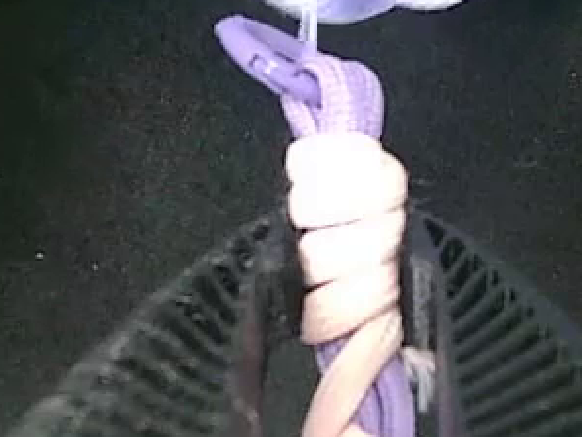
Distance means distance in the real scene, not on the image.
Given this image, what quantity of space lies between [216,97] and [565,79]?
0.294 ft

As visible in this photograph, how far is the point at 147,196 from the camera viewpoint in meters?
0.22

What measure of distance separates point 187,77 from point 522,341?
13.6 centimetres

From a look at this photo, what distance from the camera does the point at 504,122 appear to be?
22.4cm

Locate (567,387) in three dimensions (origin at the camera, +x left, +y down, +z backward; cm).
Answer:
(-3.0, 1.8, -9.6)

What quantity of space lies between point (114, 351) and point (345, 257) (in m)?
0.03

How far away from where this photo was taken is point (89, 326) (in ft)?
0.75

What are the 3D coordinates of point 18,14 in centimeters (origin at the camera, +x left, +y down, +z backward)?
(6.4, -4.8, -21.6)

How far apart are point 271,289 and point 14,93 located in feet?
0.41

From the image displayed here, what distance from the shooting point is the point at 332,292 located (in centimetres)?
12.3

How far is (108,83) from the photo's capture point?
21.9cm

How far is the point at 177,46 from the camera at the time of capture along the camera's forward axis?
0.22m

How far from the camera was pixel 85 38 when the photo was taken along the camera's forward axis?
0.22 m

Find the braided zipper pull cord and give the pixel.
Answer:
[349,216]

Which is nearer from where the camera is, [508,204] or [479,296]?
[479,296]

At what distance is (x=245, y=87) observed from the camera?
0.22 meters

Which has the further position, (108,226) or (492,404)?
(108,226)
